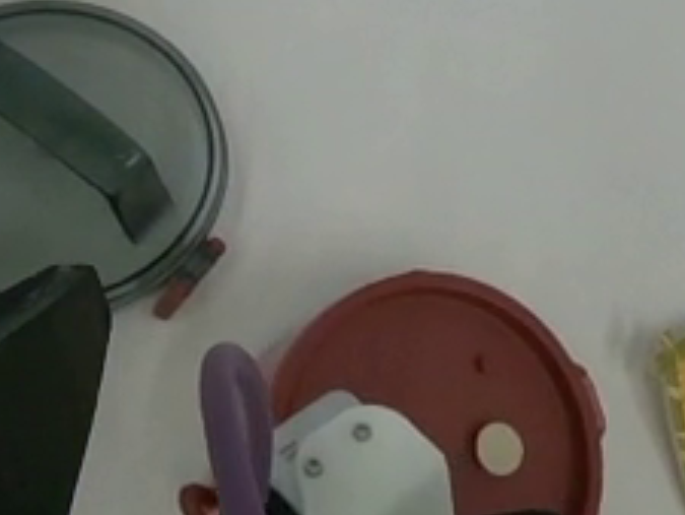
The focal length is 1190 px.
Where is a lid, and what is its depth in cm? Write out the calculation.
Pixel: (436, 348)
Endpoints: (322, 313), (601, 477)
Size in pixels = √((601 − 322)² + (477 − 313)²) = 324 px
Actual size ≈ 13.5 cm
Distance = focal length × actual size ÷ size in pixels = 1190 × 13.5 ÷ 324 = 49.6 cm
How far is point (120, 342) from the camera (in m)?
0.498
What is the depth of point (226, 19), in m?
0.569
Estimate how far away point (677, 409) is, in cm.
57.6
